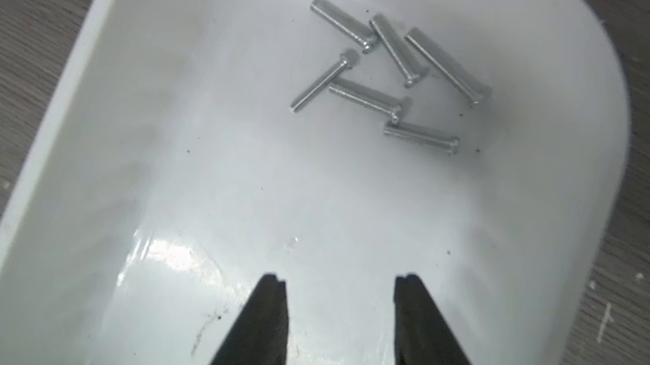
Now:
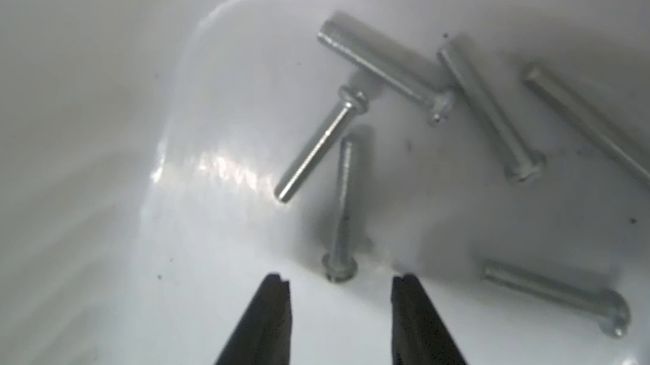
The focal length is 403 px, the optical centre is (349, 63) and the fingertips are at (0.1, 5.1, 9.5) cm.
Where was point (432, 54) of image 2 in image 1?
[365, 20]
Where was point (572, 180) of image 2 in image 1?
[430, 90]
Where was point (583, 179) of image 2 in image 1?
[435, 90]
